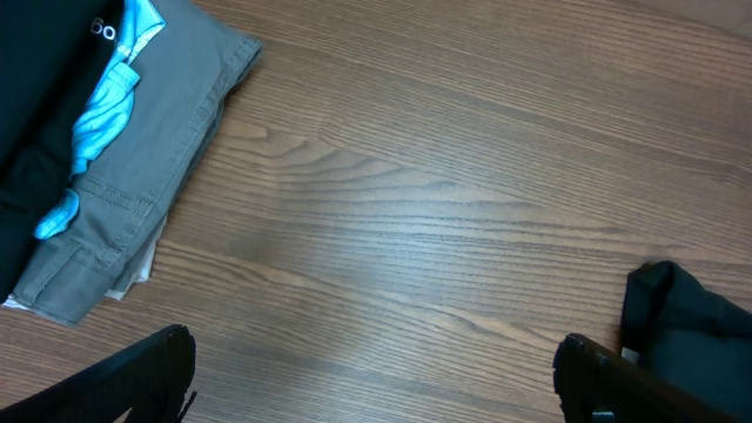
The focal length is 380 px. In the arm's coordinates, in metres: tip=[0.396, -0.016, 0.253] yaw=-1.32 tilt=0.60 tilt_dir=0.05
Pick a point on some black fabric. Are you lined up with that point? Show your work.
Black fabric: pixel (685, 328)
Where the gripper would land, going straight down: (336, 285)
Gap right in the image: about 0.323 m
Gap up in the image: about -0.036 m
Image right, in the arm's axes = (cos(yaw), sin(yaw)) = (cos(-1.32), sin(-1.32)) = (0.248, -0.969)
Image up, in the arm's axes = (-sin(yaw), cos(yaw)) = (0.969, 0.248)
Move = gap right * image right + gap up * image up = 0.323 * (0.248, -0.969) + (-0.036) * (0.969, 0.248) = (0.045, -0.322) m
Goal = tip + move = (0.396, -0.016) + (0.045, -0.322) = (0.441, -0.338) m
Length of the move = sqrt(0.045^2 + (-0.322)^2) = 0.325 m
Lined up (within 0.02 m)? 0.325 >= 0.02, so no
